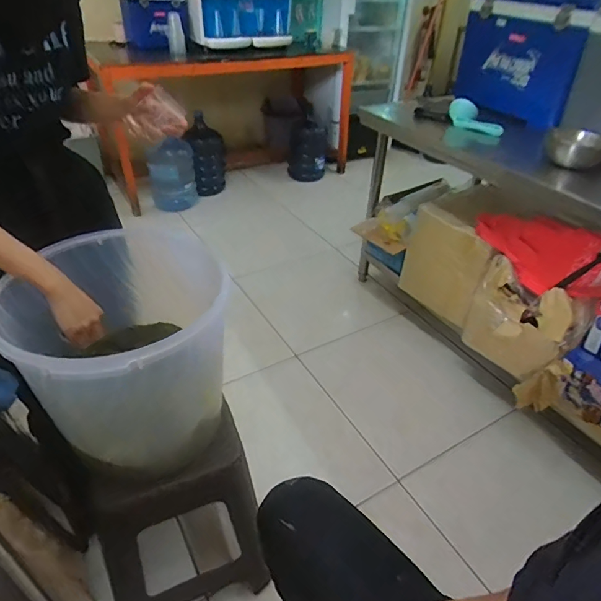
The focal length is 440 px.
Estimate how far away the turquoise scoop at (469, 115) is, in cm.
149.4
